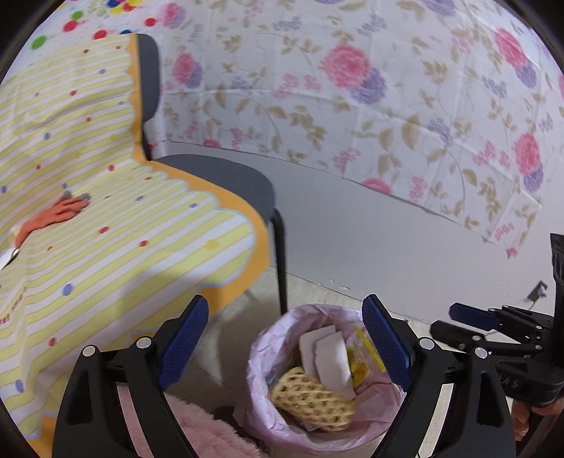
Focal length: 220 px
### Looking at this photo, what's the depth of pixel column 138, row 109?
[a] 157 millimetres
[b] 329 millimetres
[b]

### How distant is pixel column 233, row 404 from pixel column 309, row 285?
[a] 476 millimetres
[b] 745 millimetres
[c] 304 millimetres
[a]

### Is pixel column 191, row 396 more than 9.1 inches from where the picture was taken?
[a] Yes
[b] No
[a]

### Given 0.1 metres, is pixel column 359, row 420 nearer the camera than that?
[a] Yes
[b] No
[b]

